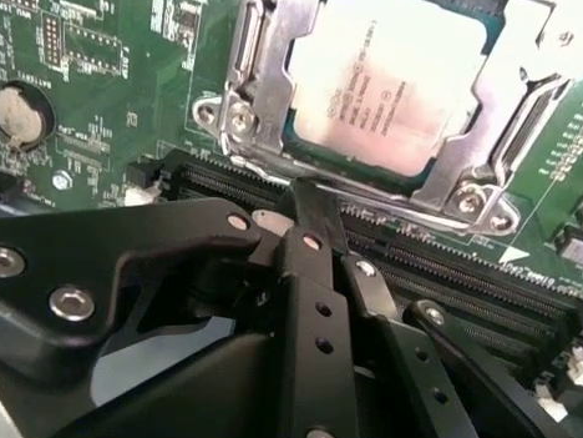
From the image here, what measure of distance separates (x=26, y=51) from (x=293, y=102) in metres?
0.094

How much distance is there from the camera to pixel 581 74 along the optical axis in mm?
123

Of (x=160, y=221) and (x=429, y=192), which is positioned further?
(x=429, y=192)

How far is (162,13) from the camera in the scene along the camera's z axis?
14.2 cm

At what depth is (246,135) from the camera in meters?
0.150

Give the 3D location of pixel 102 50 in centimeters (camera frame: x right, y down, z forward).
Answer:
(-5.9, -5.3, 15.3)

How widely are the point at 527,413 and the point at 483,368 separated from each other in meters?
0.012

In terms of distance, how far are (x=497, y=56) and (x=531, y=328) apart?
91 mm

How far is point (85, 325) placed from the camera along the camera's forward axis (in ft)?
0.223

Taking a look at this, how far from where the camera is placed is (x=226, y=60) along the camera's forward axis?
0.145m

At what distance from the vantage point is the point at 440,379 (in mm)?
91

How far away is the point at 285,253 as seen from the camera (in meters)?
0.112

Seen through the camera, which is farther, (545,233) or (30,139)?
(30,139)

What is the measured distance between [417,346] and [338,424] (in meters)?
0.035

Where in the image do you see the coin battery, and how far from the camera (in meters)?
[18, 116], 0.168 meters

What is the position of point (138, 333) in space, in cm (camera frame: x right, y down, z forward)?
(-3.1, 2.3, 9.9)

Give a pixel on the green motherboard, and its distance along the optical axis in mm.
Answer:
(115, 76), 157 mm

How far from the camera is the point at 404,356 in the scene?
0.303ft

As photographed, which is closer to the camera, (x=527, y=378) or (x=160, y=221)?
(x=160, y=221)
